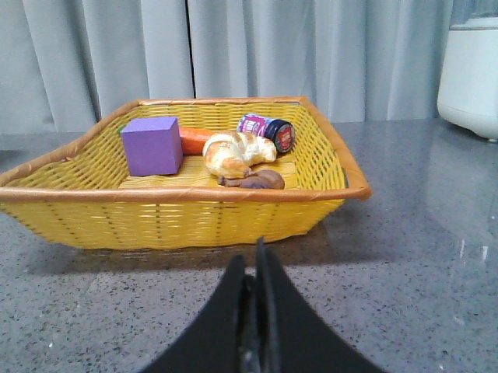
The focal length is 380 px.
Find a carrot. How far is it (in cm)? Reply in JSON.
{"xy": [194, 137], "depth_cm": 53.7}
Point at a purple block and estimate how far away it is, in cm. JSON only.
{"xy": [151, 139], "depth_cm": 46.5}
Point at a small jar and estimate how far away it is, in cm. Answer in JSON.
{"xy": [277, 130], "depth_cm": 51.7}
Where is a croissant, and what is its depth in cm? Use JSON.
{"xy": [230, 151], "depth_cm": 45.5}
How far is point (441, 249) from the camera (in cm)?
31.6
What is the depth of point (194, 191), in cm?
26.4
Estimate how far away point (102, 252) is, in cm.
33.2
